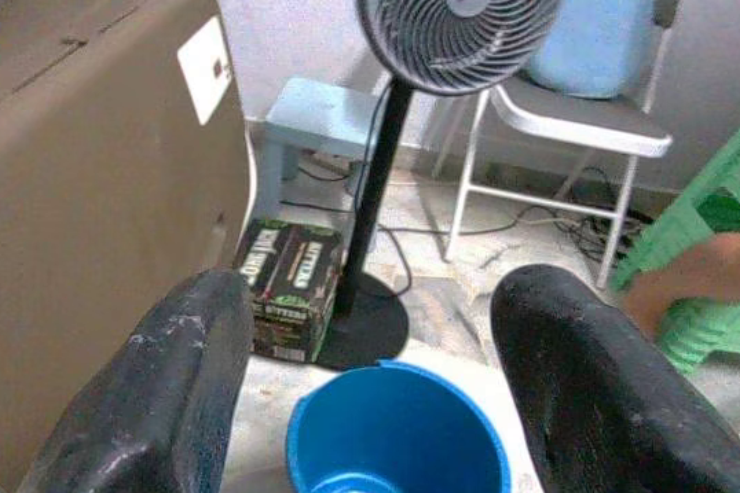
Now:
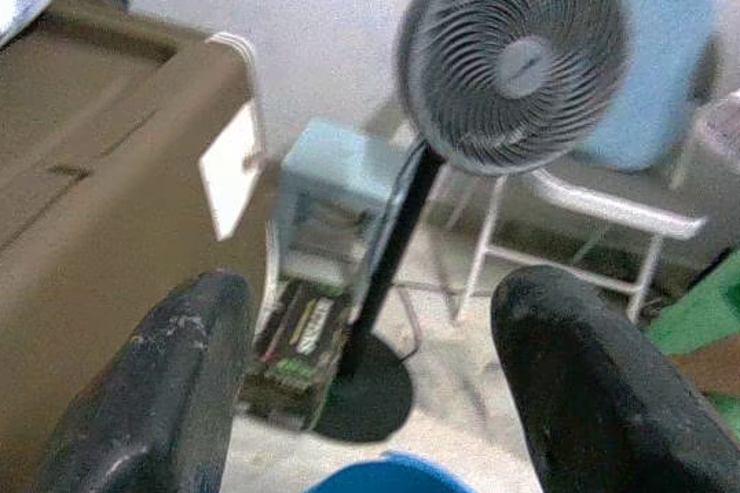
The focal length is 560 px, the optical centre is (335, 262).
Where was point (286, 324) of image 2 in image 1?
[282, 263]
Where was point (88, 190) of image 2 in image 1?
[86, 54]
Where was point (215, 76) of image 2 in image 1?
out of view
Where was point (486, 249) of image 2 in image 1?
[469, 186]
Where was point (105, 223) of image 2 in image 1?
[105, 80]
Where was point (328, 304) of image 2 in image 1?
[319, 244]
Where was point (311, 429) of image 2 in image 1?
[313, 361]
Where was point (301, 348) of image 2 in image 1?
[298, 283]
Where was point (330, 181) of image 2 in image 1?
[311, 132]
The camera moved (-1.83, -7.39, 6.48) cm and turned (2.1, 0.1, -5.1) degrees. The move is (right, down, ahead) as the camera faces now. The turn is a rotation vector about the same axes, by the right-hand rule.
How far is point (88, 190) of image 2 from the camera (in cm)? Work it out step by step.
Same point in image 1: (86, 54)
Lens distortion: small
Corrected for the turn = (86, 54) rotated by (-2.1, -0.1, 5.1) degrees = (107, 56)
Shift in y = 56 - 190 = -134 px
Pixels from centre = 56 - 262 = -206 px
Depth = (focal length × move down - pixels from centre × move ahead) / shift = (560 × (-7.39) - (-206) × 6.48) / (-134) = (-4138.4 - (-1334.88)) / (-134) = -2803.52 / (-134) = 20.9 cm
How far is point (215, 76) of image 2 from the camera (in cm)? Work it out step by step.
Same point in image 1: out of view, so can't triangulate
Depth by eye ≈ 32.4 cm
